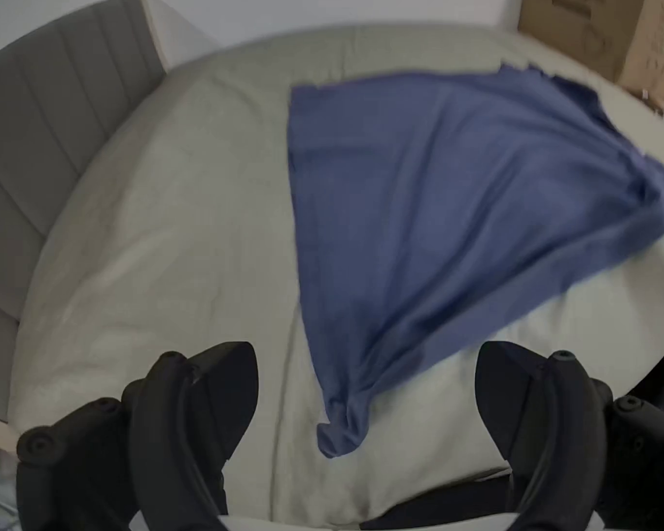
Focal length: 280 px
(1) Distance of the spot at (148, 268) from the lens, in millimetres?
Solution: 246 mm
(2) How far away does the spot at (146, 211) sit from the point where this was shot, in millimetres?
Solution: 292 mm
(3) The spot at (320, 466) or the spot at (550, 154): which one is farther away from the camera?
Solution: the spot at (550, 154)
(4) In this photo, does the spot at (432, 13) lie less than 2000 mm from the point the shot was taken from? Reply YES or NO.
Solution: YES
